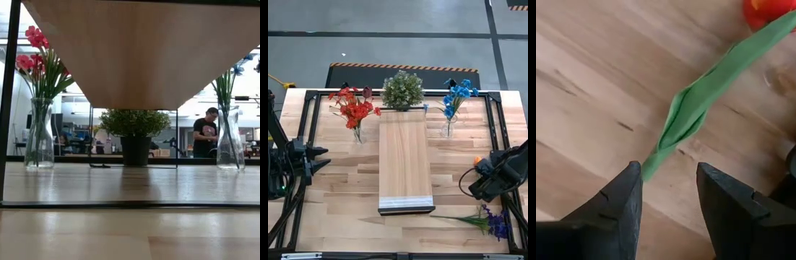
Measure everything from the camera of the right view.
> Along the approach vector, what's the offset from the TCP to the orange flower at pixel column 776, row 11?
That'd be 19mm.
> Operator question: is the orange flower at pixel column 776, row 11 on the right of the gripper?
yes
